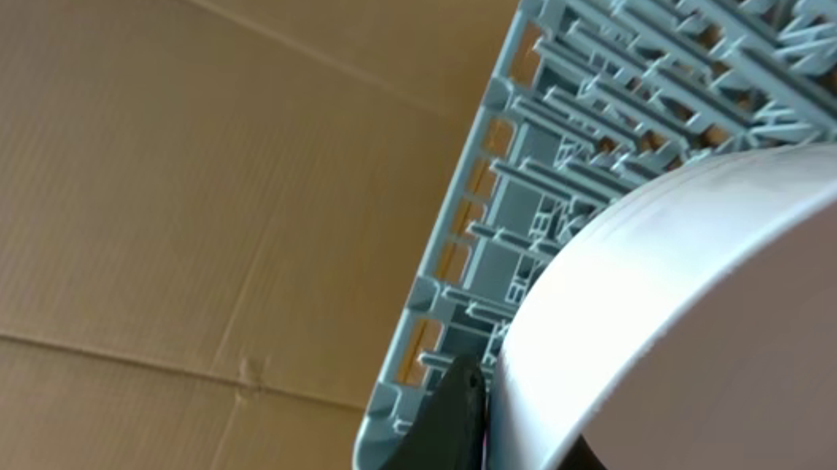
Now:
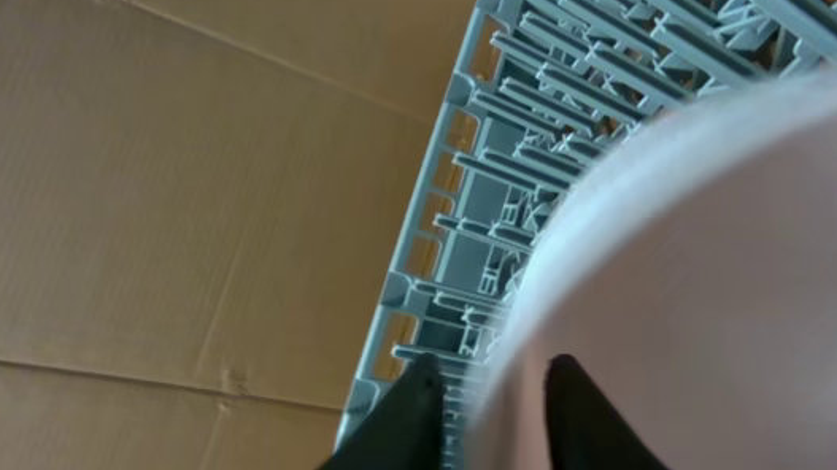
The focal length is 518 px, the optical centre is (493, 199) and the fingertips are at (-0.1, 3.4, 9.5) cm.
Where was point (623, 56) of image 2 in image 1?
[677, 72]
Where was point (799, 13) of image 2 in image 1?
out of view
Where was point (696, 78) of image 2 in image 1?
[755, 99]
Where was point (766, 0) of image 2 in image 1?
out of view
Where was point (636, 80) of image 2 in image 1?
[693, 99]
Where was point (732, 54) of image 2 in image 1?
[800, 78]
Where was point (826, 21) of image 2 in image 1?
out of view
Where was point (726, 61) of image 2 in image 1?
[796, 86]
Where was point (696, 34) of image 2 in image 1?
[765, 56]
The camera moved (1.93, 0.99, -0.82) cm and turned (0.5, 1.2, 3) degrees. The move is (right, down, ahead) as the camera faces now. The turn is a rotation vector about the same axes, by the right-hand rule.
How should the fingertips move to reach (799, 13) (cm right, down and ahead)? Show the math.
Match in image 1: out of view, so can't triangulate
Estimated depth: about 18.9 cm
Right of the camera: about 11.3 cm
Down from the camera: about -6.9 cm
Offset = (right, down, depth) - fingertips = (11.3, -6.9, 18.9) - (-0.1, 3.4, 9.5) = (11.4, -10.3, 9.4) cm
Would closing now pinch that exact spot? no
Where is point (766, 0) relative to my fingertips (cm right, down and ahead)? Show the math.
Match in image 1: out of view, so can't triangulate
Estimated depth: about 18.7 cm
Right of the camera: about 10.0 cm
Down from the camera: about -7.3 cm
Offset = (right, down, depth) - fingertips = (10.0, -7.3, 18.7) - (-0.1, 3.4, 9.5) = (10.1, -10.7, 9.2) cm
Would closing now pinch that exact spot? no
